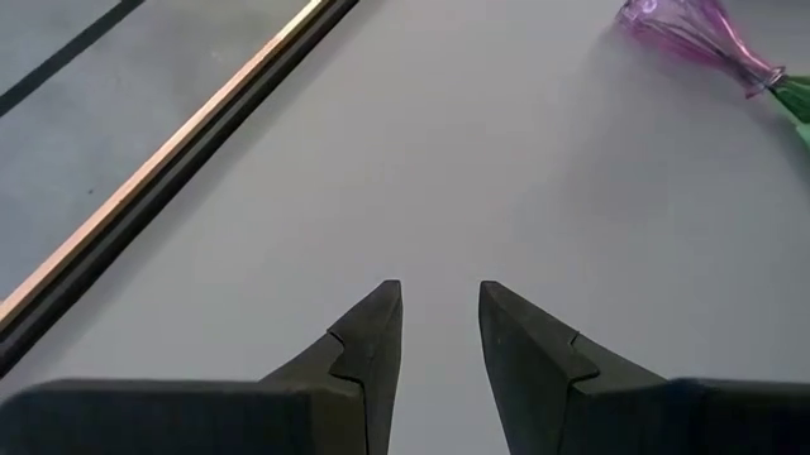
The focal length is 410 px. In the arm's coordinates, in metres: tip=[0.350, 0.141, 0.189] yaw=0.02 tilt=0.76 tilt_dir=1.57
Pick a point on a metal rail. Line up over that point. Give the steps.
Metal rail: pixel (166, 159)
Going straight down, the gripper lands at: (419, 370)
Offset right in the picture ≈ -0.202 m
Offset up in the picture ≈ 0.159 m
Picture right, in the arm's axes = (cos(yaw), sin(yaw)) = (cos(0.02), sin(0.02)) = (1.000, 0.020)
Picture up, in the arm's axes = (-sin(yaw), cos(yaw)) = (-0.020, 1.000)
Move = offset right × picture right + offset up × picture up = -0.202 × (1.000, 0.020) + 0.159 × (-0.020, 1.000) = (-0.205, 0.155) m
Goal = tip + move = (0.350, 0.141) + (-0.205, 0.155) = (0.145, 0.296) m
Length of the move = √((-0.205)² + 0.155²) = 0.257 m
Already lined up (within 0.02 m)? 0.257 ≥ 0.02, so no
